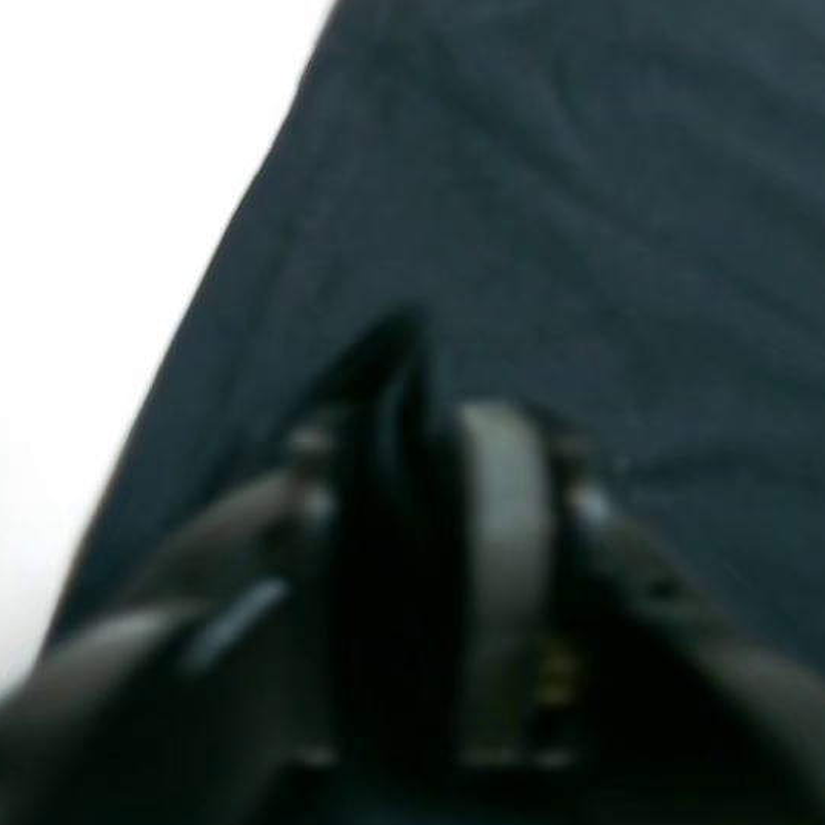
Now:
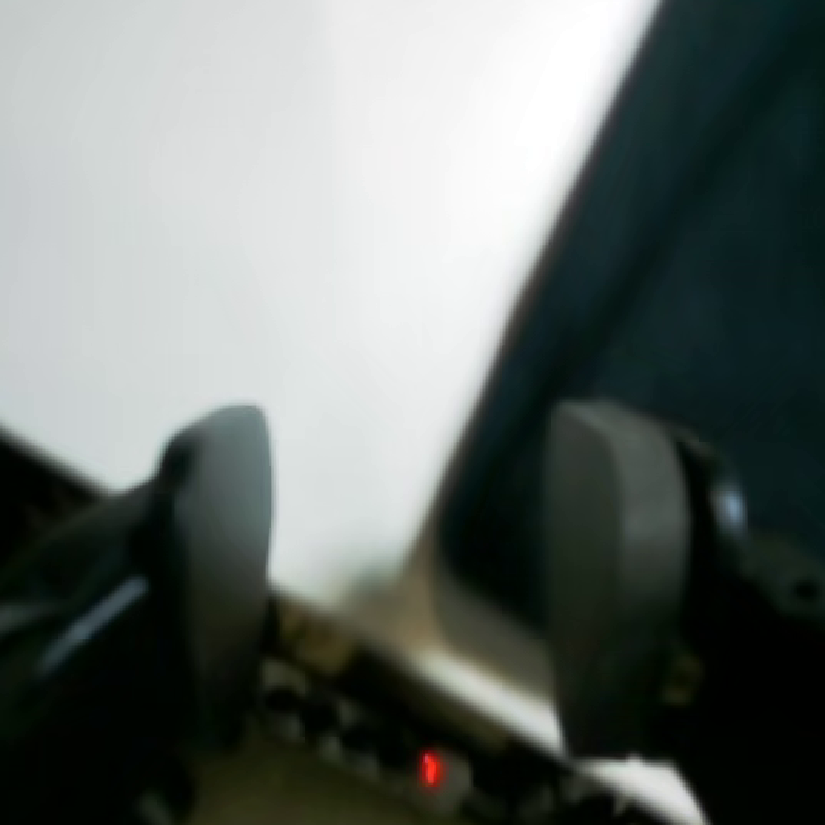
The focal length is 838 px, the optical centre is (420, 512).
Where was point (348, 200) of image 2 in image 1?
out of view
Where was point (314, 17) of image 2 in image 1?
out of view
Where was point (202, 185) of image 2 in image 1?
out of view
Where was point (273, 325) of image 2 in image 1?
out of view
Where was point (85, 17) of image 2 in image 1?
out of view
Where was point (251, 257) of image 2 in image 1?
out of view
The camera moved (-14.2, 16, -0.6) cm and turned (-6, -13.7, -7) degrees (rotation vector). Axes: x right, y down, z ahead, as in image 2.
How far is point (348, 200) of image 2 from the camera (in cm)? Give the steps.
Match in image 1: out of view, so can't triangulate
Depth by eye ≈ 14.7 cm
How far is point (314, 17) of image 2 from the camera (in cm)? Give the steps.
Match in image 1: out of view, so can't triangulate
Depth by eye ≈ 14.7 cm
